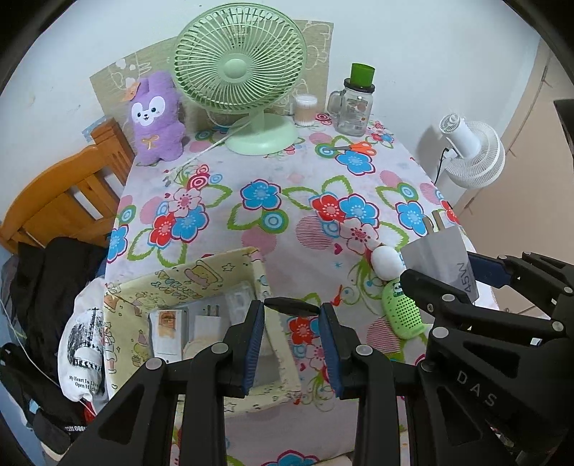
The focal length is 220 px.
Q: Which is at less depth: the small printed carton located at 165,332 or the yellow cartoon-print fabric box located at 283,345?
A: yellow cartoon-print fabric box
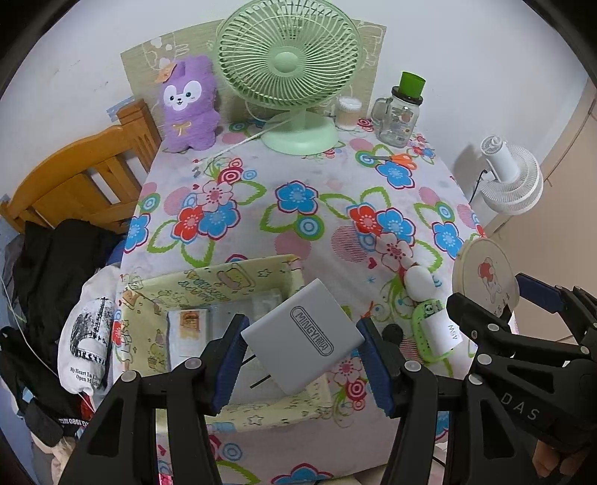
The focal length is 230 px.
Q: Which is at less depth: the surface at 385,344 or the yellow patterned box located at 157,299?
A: surface at 385,344
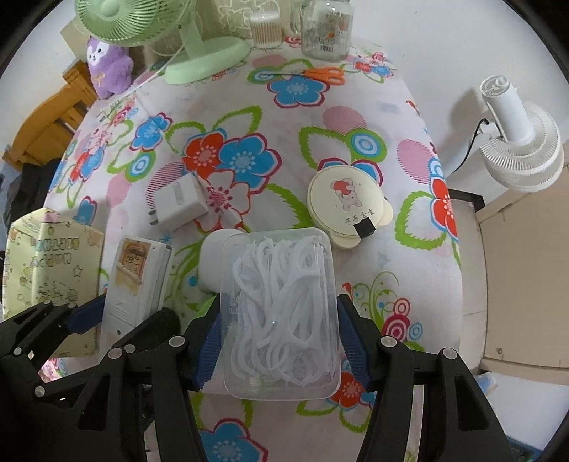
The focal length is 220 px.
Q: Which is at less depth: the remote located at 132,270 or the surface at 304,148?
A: remote located at 132,270
